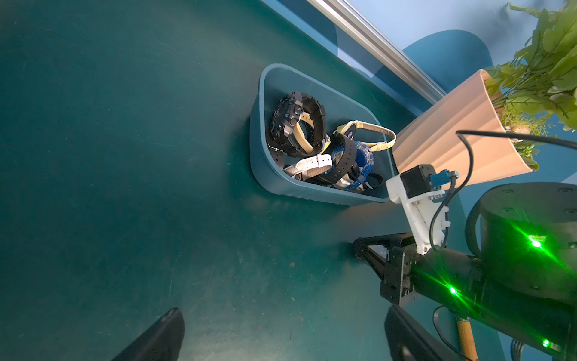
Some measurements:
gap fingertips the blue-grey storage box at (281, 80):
257 mm
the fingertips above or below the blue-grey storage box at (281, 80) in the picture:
below
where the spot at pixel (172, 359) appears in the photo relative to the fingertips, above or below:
below
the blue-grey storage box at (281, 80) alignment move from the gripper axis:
left 6 mm, up 87 mm
